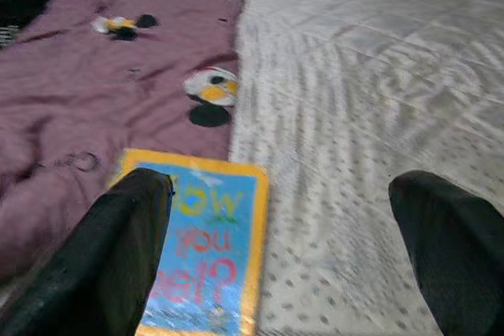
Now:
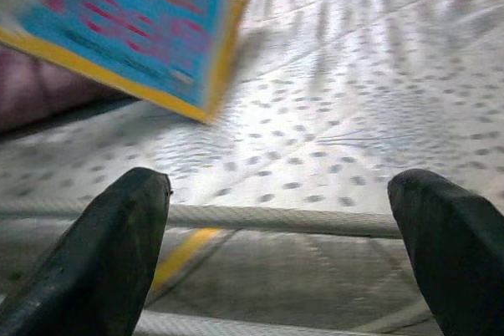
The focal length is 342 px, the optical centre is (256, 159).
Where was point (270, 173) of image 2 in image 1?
[274, 294]
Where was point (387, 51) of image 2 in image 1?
[349, 169]
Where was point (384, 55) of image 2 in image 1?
[347, 174]
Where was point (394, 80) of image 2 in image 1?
[354, 202]
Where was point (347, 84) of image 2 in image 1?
[322, 204]
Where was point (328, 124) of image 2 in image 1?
[310, 246]
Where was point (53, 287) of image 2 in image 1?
on the gripper
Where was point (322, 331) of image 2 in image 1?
out of view
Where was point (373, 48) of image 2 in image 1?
[339, 166]
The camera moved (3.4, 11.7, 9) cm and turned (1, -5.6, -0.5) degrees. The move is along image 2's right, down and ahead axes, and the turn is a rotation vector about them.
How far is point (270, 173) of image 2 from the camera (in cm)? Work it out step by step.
In image 1: (274, 294)
Lens distortion: small
With the camera's turn undone = (274, 294) rotated by (-1, 5.6, 0.5) degrees = (307, 303)
Parallax in y = 303 − 173 = 130 px
Pixels from centre = 303 − 159 = 144 px
Depth = (focal length × move down − pixels from centre × move ahead) / parallax = (342 × 11.7 − 144 × 9) / 130 = (4001.4 − 1296) / 130 = 2705.4 / 130 = 20.8 cm
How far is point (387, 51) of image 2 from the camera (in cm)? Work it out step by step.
In image 1: (349, 169)
Lens distortion: small
With the camera's turn undone = (349, 169) rotated by (-1, 5.6, 0.5) degrees = (386, 176)
Parallax in y = 176 − 51 = 125 px
Pixels from centre = 176 − 159 = 17 px
Depth = (focal length × move down − pixels from centre × move ahead) / parallax = (342 × 11.7 − 17 × 9) / 125 = (4001.4 − 153) / 125 = 3848.4 / 125 = 30.8 cm
